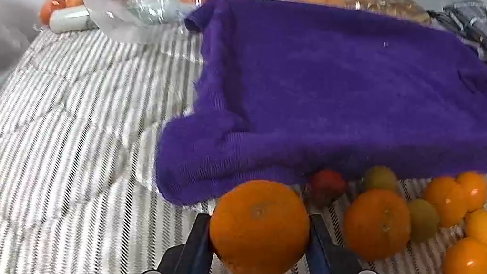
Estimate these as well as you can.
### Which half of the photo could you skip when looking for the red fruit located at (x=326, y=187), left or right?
left

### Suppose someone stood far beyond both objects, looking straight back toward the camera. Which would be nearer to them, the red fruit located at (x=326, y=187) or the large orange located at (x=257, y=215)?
the red fruit

